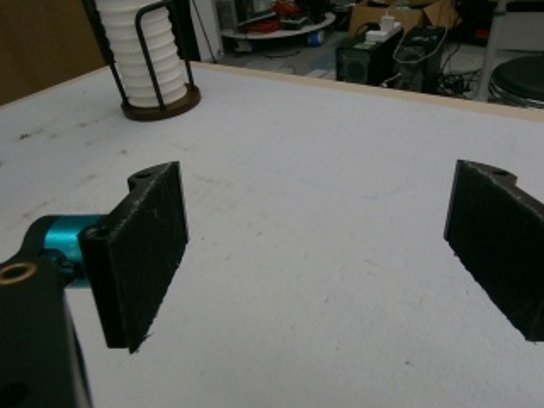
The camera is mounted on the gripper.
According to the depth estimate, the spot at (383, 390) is 18.4 centimetres from the camera.
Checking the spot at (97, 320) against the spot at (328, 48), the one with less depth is the spot at (97, 320).
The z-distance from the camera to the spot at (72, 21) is 178.8 centimetres.
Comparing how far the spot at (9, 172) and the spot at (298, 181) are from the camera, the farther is the spot at (9, 172).
